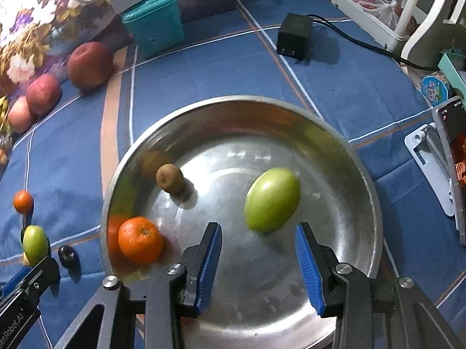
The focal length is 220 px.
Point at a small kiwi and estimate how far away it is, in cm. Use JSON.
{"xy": [169, 177], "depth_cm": 17.9}
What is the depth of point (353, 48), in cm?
27.2
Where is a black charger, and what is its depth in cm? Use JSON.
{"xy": [294, 34], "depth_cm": 22.4}
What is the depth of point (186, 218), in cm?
18.7
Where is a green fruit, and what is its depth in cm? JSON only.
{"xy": [272, 200], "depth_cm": 16.0}
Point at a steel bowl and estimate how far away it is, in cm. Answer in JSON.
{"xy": [346, 159], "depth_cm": 17.4}
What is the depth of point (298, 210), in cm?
18.8
